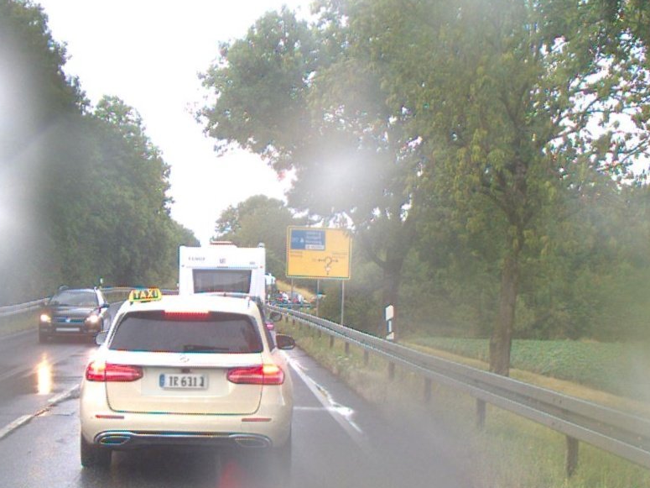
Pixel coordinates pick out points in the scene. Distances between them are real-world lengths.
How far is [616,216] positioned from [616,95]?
245 centimetres

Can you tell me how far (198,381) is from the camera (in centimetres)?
1076

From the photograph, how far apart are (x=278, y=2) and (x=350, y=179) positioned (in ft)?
21.2

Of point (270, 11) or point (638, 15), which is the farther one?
point (270, 11)

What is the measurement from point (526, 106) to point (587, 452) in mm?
17847

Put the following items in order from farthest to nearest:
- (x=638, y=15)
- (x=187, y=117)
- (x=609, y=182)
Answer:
1. (x=187, y=117)
2. (x=609, y=182)
3. (x=638, y=15)

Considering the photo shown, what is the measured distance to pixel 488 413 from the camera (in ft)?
56.6

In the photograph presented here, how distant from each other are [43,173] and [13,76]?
22.2m

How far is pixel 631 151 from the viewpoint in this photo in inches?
1250

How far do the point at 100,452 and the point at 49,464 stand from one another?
4.21ft

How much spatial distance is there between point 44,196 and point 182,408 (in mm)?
48883

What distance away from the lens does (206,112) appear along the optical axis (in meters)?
47.1

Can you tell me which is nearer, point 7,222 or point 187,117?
point 187,117

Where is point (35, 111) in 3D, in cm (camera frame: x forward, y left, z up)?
(4875, 1049, 457)

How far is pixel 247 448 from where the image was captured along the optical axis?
35.2ft

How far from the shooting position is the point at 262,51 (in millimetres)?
43755

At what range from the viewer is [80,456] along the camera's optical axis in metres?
10.6

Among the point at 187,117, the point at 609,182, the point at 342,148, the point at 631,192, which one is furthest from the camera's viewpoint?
the point at 187,117

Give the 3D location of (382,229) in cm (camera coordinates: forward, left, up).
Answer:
(4272, -179, 42)

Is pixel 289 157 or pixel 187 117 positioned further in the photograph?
pixel 187 117

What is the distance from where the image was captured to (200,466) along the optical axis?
10679 mm

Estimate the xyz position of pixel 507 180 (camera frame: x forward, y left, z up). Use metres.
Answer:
(30.64, -4.09, 1.35)

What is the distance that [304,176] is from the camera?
44187 mm
